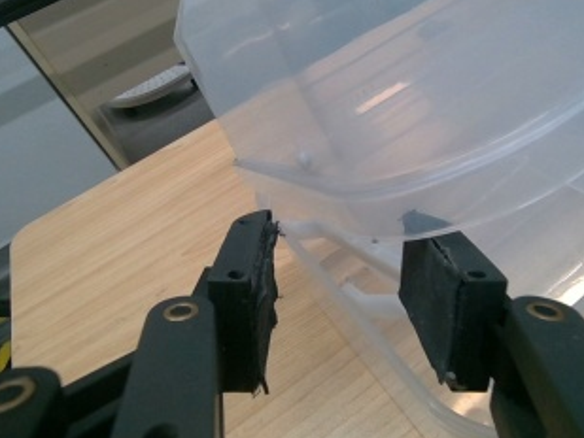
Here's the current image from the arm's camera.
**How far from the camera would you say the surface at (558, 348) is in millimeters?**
60

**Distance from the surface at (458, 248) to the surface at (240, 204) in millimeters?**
311

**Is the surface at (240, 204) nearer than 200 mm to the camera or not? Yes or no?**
No.

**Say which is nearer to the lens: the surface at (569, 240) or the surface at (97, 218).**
surface at (569, 240)

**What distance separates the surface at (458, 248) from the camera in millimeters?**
86

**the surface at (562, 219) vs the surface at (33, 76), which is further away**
surface at (33, 76)

